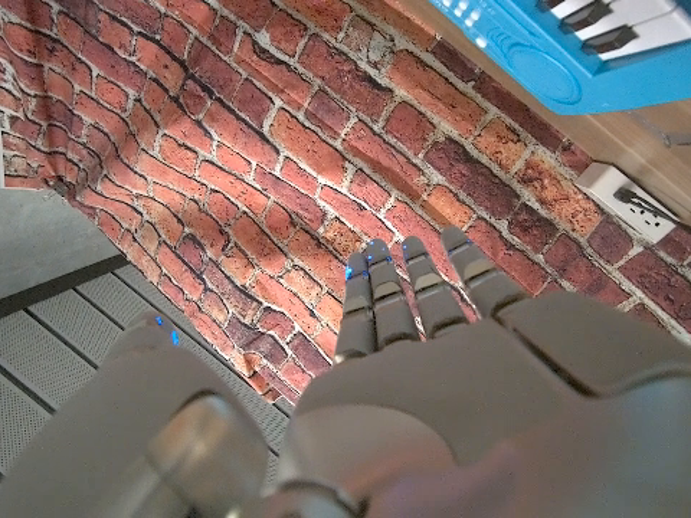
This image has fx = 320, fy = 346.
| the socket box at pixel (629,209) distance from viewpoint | 49.4 centimeters. |
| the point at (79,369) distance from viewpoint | 128.8 centimeters. |
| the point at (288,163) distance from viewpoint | 66.8 centimeters. |
